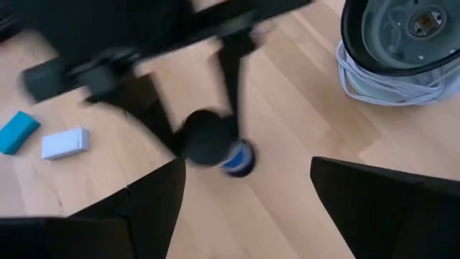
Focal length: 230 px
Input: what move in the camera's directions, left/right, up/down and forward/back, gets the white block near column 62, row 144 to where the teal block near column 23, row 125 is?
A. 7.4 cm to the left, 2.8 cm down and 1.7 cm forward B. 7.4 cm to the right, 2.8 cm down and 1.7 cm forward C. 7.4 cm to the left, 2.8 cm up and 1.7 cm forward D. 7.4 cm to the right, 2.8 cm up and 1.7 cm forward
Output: C
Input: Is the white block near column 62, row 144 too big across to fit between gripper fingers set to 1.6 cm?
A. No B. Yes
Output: B
